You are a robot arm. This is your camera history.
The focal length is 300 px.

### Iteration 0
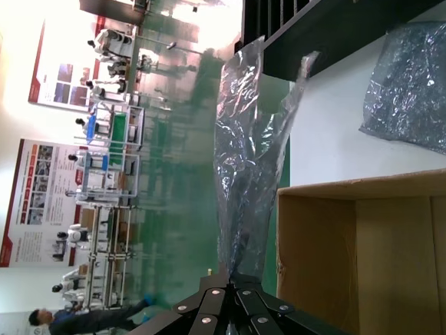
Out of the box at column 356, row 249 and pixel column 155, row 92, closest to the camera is the box at column 356, row 249.
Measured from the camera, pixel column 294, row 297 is 0.43 metres away.
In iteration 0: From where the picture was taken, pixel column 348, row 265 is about 0.49 metres away.

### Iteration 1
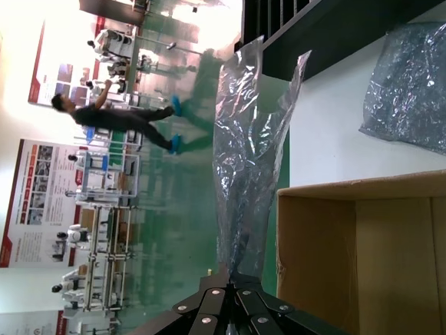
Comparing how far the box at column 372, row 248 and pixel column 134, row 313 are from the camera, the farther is pixel column 134, row 313.
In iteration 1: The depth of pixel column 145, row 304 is 4.76 metres.
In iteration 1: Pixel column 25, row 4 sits 6.30 metres from the camera.
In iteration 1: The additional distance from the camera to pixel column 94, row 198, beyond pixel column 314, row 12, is 5.58 metres.
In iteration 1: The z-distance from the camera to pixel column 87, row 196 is 5.97 metres.
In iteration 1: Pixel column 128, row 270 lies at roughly 6.13 metres from the camera.
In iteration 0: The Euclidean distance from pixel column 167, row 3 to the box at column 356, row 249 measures 5.99 metres.
